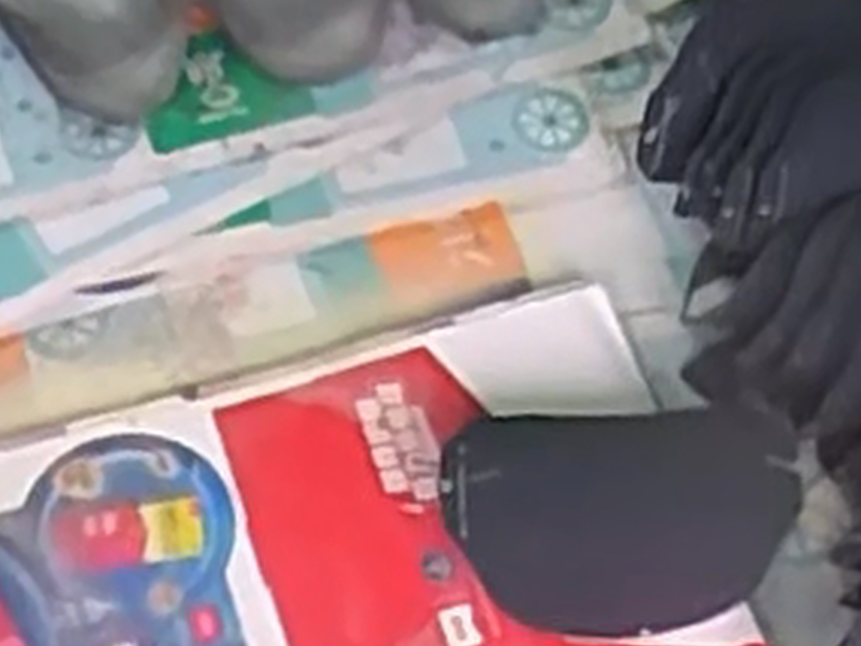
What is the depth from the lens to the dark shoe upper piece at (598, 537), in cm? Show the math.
Opposite edges: (442, 521), (801, 503)
True span across the line of sight ≈ 15.0 cm
Span in pixels = √((801 - 442)² + (521 - 503)²) = 359 px
Focal length ≈ 1790 px
Distance from the camera = focal length × true span / span in pixels = 1790 × 15.0 / 359 = 74.8 cm
